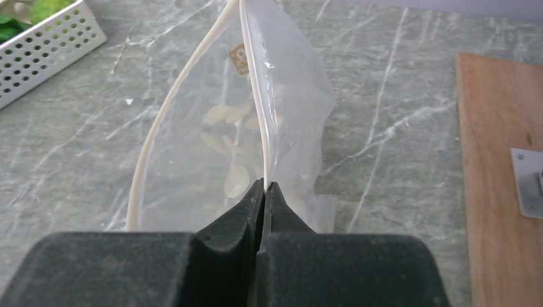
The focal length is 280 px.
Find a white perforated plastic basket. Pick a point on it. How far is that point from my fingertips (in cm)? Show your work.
Where the fingertips would meet: pixel (265, 187), depth ≈ 14.9 cm
White perforated plastic basket: pixel (47, 47), depth ≈ 41.0 cm
Forward = object depth - fingertip depth = 41.0 - 14.9 = 26.1 cm
Right of the fingertips ≈ -33.6 cm
Down from the fingertips ≈ -17.5 cm
Total distance = √(forward² + right² + down²) = √(26.1² + (-33.6)² + (-17.5)²) = 46.0 cm
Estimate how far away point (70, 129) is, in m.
0.415
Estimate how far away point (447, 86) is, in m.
0.459
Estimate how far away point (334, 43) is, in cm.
48.8
